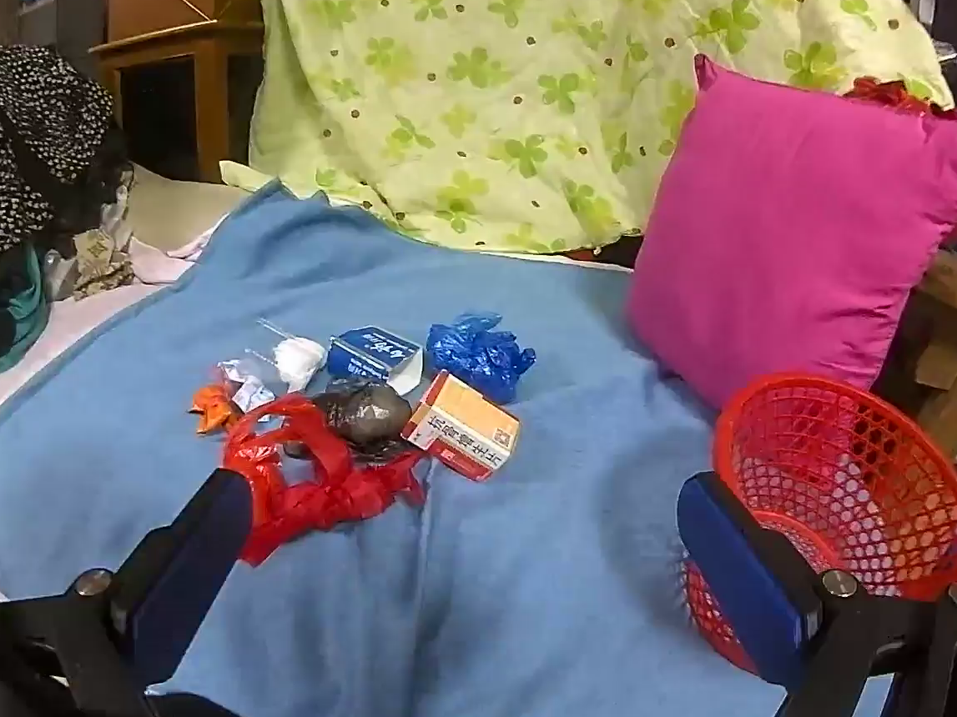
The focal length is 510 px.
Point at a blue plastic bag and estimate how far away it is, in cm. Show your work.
Position in the image: (483, 357)
Opposite edges: (436, 323), (523, 373)
Size in pixels = sqrt((523 - 436)^2 + (373 - 323)^2) = 100 px
Real size: about 10.2 cm
Distance from the camera = focal length * real size / size in pixels = 510 * 10.2 / 100 = 52.0 cm
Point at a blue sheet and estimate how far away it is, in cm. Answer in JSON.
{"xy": [511, 624], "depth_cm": 30.6}
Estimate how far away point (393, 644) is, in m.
0.279
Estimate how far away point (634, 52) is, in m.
0.831
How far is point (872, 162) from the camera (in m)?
0.313
